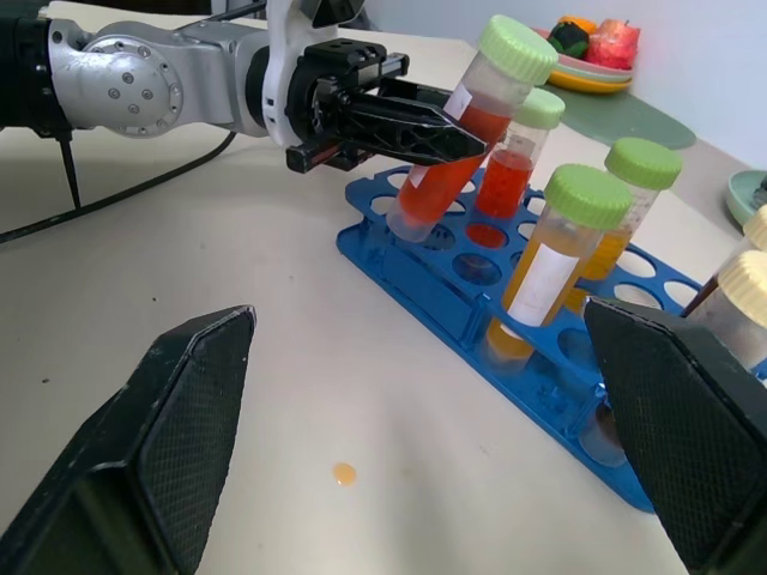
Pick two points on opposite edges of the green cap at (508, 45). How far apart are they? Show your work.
True size ≈ 3.4 cm
Endpoints: (483, 30), (550, 70)
Size in pixels = sqrt((550 - 483)^2 + (70 - 30)^2) = 78 px
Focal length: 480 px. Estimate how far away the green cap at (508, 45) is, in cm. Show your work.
Depth = focal length * true size / size in pixels = 480 * 3.4 / 78 = 20.9 cm
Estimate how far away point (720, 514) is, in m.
0.062
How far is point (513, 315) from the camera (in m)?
0.232
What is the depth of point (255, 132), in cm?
28.4
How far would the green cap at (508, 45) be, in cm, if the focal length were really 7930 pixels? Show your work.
Depth = focal length * true size / size in pixels = 7930 * 3.4 / 78 = 345.7 cm
